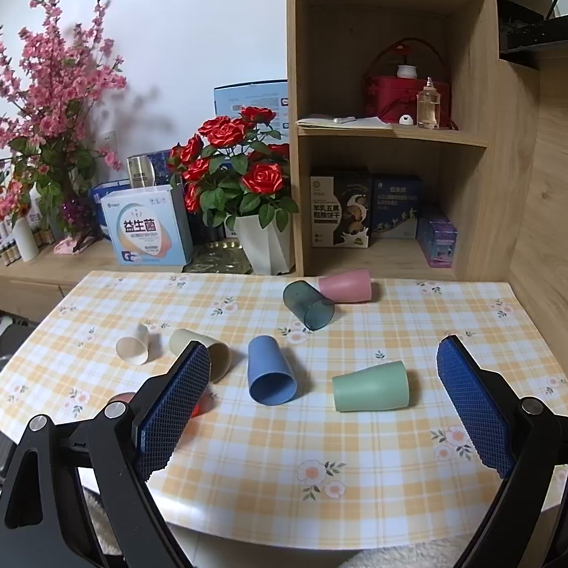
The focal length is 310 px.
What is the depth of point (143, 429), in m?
0.07
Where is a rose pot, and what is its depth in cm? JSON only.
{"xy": [268, 247], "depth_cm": 75.0}
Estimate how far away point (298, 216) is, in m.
0.68
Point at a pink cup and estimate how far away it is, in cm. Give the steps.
Location: (349, 286)
Endpoints: (343, 272), (347, 303)
Size in the image = sqrt((347 - 343)^2 + (303 - 272)^2) = 31 px
Physical size ≈ 6.5 cm
Distance from the camera = focal length * physical size / size in the image = 310 * 6.5 / 31 = 65.0 cm
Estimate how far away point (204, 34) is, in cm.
77.8
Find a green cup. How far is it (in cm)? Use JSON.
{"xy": [377, 388], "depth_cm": 40.3}
